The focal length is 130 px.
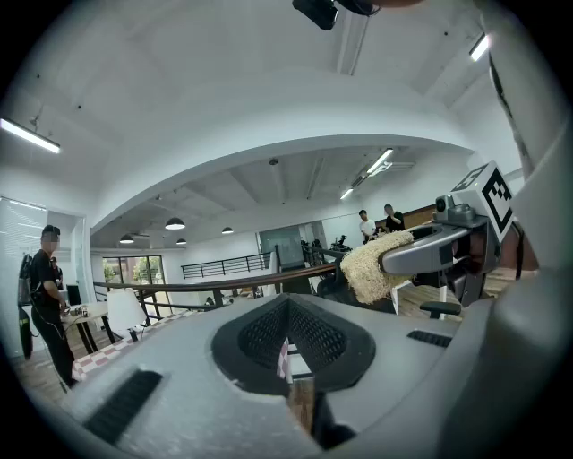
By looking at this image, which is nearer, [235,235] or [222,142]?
[222,142]

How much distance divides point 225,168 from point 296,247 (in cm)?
582.2

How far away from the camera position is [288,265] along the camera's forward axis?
6.590 m

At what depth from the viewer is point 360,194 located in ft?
21.998

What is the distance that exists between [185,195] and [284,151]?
4169mm

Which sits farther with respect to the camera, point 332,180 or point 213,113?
point 332,180

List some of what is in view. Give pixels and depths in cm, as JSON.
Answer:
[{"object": "scrubber", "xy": [372, 267], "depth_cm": 12.4}]

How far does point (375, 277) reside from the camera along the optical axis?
123 millimetres

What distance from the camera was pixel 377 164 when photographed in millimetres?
3223

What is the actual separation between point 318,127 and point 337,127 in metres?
0.190

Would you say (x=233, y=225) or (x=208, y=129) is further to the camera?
(x=233, y=225)

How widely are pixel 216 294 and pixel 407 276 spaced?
4.345 feet

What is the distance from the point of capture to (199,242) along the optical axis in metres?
6.260

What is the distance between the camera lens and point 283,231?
680.8cm

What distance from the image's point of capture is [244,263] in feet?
21.184

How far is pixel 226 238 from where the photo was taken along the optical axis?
256.43 inches

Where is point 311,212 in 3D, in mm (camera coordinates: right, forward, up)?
(1295, 6754, 773)

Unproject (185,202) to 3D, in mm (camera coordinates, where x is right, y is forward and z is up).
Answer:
(-3595, 4173, 902)
